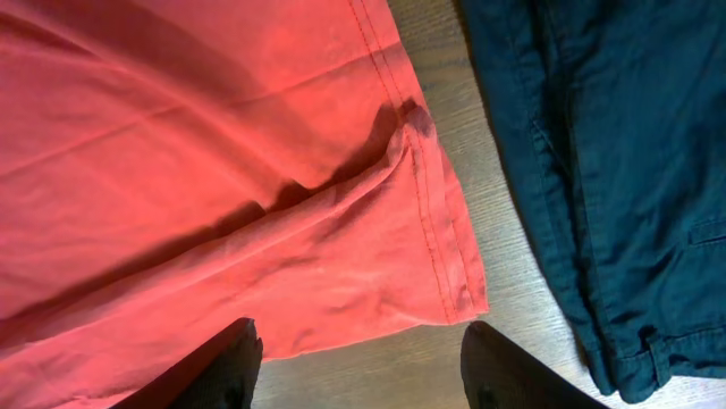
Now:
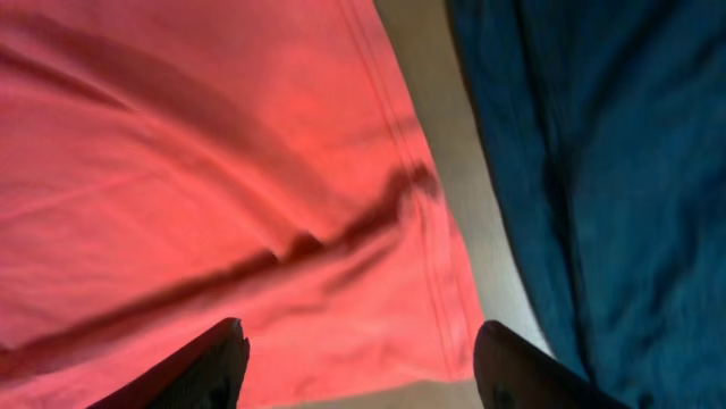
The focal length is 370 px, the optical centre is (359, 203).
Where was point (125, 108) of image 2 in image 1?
[89, 56]
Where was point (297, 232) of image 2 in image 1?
[283, 181]
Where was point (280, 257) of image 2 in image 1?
[267, 209]
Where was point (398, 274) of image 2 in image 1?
[391, 219]
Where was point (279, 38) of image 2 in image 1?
out of view
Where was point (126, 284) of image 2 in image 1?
[110, 246]
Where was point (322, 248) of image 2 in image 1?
[310, 196]
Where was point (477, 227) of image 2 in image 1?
[472, 165]
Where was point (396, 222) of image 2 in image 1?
[386, 163]
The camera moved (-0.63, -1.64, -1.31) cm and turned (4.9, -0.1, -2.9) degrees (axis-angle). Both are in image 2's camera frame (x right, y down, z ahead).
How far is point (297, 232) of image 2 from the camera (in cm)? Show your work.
Match in image 1: (283, 181)
Lens distortion: small
With the camera's turn undone = (283, 181) rotated by (-4.9, 0.1, 2.9) degrees = (284, 209)
Shift in y = 209 − 232 = -23 px
Pixels from centre = 209 − 203 = 6 px
Depth = (focal length × move down − pixels from centre × move ahead) / shift = (370 × (-1.64) − 6 × (-1.31)) / (-23) = (-606.8 − (-7.86)) / (-23) = -598.94 / (-23) = 26.0 cm
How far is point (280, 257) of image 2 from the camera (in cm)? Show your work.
Match in image 1: (267, 209)
Lens distortion: small
With the camera's turn undone = (267, 209) rotated by (-4.9, 0.1, 2.9) degrees = (266, 236)
Shift in y = 236 − 257 = -21 px
Pixels from centre = 236 − 203 = 33 px
Depth = (focal length × move down − pixels from centre × move ahead) / shift = (370 × (-1.64) − 33 × (-1.31)) / (-21) = (-606.8 − (-43.23)) / (-21) = -563.57 / (-21) = 26.8 cm
